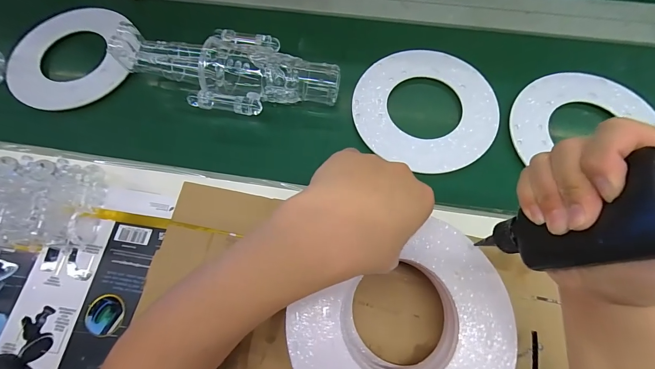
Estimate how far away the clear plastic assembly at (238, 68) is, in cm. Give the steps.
Opposite edges: (107, 52), (338, 86)
Actual size ~ 31.7 cm
Apparent size = sqrt((338 - 107)**2 + (86 - 52)**2) = 233 px
Focal length ~ 320 px
Depth = focal length * actual size / apparent size = 320 * 31.7 / 233 = 43.5 cm
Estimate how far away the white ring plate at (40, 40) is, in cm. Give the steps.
Opposite edges: (6, 72), (128, 72)
Actual size ~ 18.7 cm
Apparent size = 128 - 6 = 122 px
Depth = focal length * actual size / apparent size = 320 * 18.7 / 122 = 49.0 cm
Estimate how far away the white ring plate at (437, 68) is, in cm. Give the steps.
Opposite edges: (352, 111), (499, 111)
Actual size ~ 20.2 cm
Apparent size = 499 - 352 = 147 px
Depth = focal length * actual size / apparent size = 320 * 20.2 / 147 = 44.0 cm
